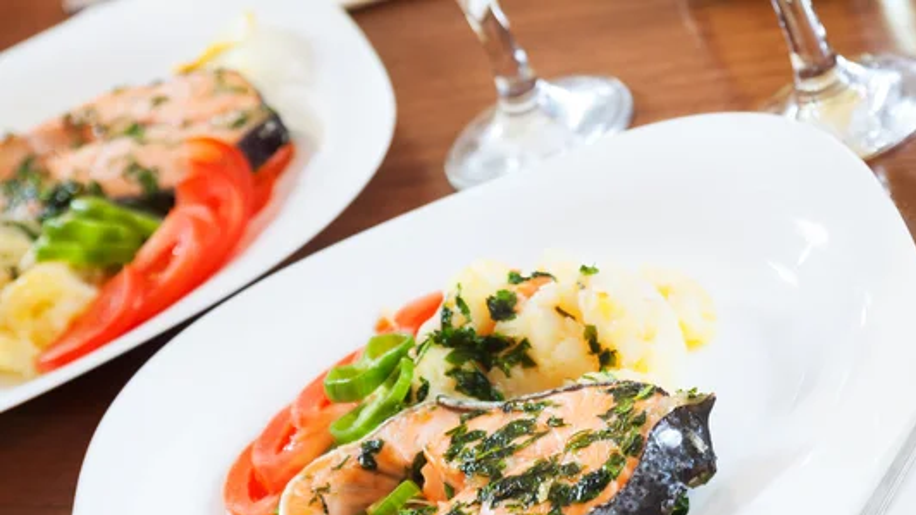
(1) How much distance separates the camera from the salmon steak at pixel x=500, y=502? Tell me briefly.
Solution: Estimated at 20.3 inches.
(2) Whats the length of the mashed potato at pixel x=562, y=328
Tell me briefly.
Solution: Probably 3.9 inches.
